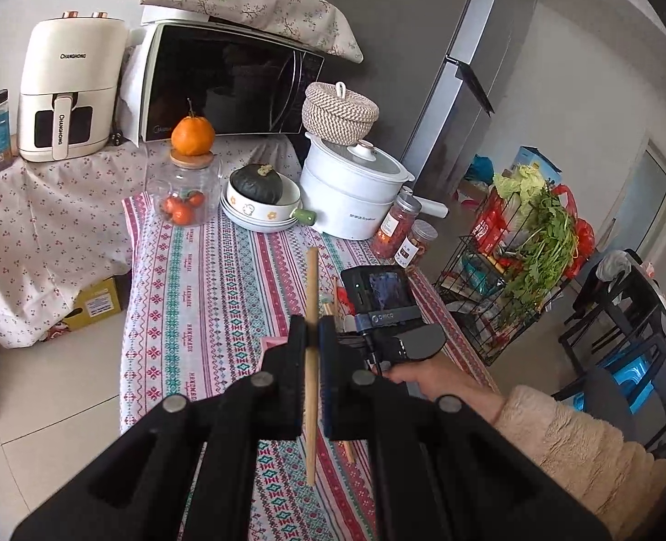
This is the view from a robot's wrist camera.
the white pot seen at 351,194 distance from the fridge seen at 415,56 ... 495 mm
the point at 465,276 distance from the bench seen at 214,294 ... 617 mm
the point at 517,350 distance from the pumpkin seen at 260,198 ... 1377 mm
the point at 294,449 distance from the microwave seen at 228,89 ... 650 mm
